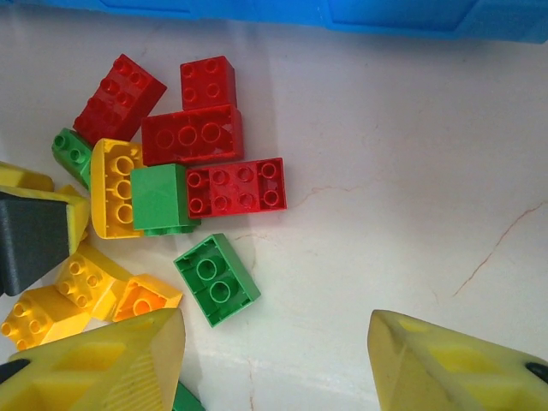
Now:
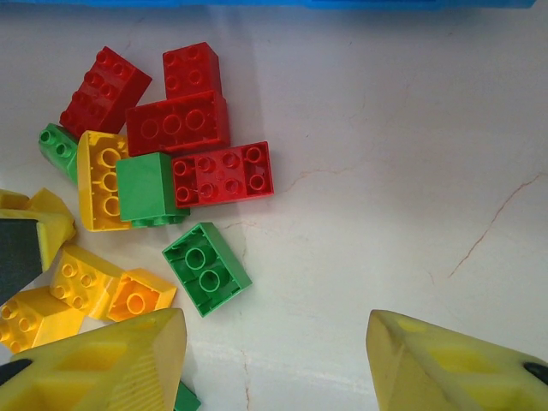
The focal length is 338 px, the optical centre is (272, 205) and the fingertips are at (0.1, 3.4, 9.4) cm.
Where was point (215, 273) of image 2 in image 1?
[225, 284]
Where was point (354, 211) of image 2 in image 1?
[364, 229]
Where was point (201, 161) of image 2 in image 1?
[216, 174]
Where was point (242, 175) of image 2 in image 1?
[256, 189]
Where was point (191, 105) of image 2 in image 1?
[207, 118]
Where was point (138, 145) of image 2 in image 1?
[153, 154]
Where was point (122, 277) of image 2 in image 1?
[129, 282]
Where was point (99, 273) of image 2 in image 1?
[106, 275]
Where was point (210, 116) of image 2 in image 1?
[226, 130]
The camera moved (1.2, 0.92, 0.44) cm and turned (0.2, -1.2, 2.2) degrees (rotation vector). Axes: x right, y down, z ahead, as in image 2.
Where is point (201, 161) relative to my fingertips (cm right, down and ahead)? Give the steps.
Match in image 1: (216, 174)
Lens distortion: small
With the camera's turn undone = (216, 174) rotated by (-0.2, 1.2, -2.2) degrees = (222, 177)
Disparity in x = 222 - 201 = 21 px
Pixels from centre = 222 - 272 = -50 px
Depth = (focal length × move right - pixels from centre × move ahead) / disparity = (338 × 1.2 - (-50) × 0.44) / 21 = (405.6 - (-22)) / 21 = 427.6 / 21 = 20.4 cm
Right of the camera = (x - centre x) × depth / focal length = (201 - 272) × 20.4 / 338 = -4.3 cm
Down from the camera = (y - centre y) × depth / focal length = (161 - 205) × 20.4 / 338 = -2.7 cm
Offset = (right, down, depth) - fingertips = (-4.3, -2.7, 20.4) - (0.1, 3.4, 9.4) = (-4.4, -6.1, 11.0) cm
Would closing now pinch that exact spot? no
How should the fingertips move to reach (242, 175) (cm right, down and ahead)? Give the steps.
Match in image 1: (256, 189)
Lens distortion: small
With the camera's turn undone = (256, 189) rotated by (-0.2, 1.2, -2.2) degrees = (263, 191)
Disparity in x = 263 - 242 = 21 px
Pixels from centre = 263 - 272 = -9 px
Depth = (focal length × move right - pixels from centre × move ahead) / disparity = (338 × 1.2 - (-9) × 0.44) / 21 = (405.6 - (-3.96)) / 21 = 409.56 / 21 = 19.5 cm
Right of the camera = (x - centre x) × depth / focal length = (242 - 272) × 19.5 / 338 = -1.7 cm
Down from the camera = (y - centre y) × depth / focal length = (175 - 205) × 19.5 / 338 = -1.7 cm
Offset = (right, down, depth) - fingertips = (-1.7, -1.7, 19.5) - (0.1, 3.4, 9.4) = (-1.8, -5.1, 10.1) cm
Would closing now pinch that exact spot? no
